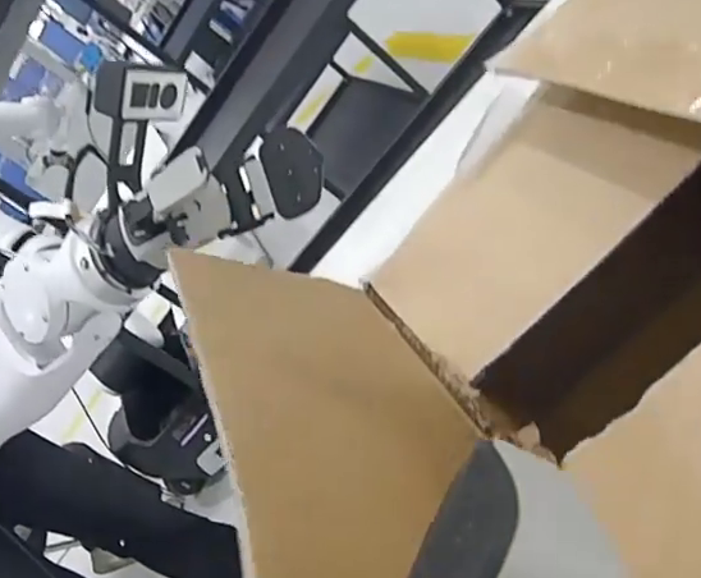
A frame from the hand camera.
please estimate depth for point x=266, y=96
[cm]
83.3 centimetres
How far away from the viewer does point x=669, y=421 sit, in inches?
8.4 inches
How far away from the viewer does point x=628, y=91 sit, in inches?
11.7 inches
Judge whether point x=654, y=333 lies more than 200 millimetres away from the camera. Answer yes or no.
Yes
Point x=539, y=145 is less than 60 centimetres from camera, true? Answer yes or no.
Yes
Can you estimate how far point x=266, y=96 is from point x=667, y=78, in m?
0.611 metres
